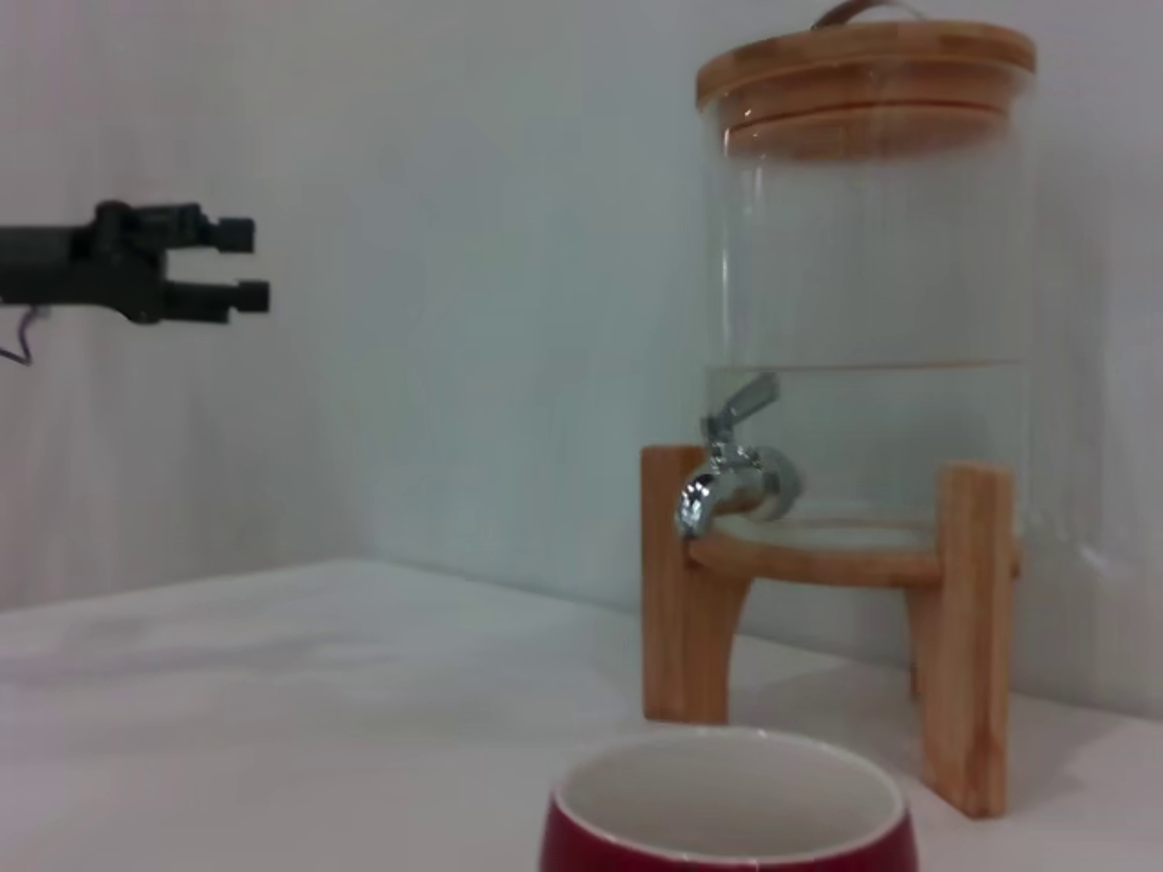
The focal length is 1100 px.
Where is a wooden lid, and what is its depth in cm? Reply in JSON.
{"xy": [869, 71], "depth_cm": 45.8}
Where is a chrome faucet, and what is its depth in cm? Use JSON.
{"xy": [727, 469], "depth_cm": 47.8}
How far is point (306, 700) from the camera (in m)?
0.636
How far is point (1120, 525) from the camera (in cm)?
57.1
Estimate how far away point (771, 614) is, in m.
0.752
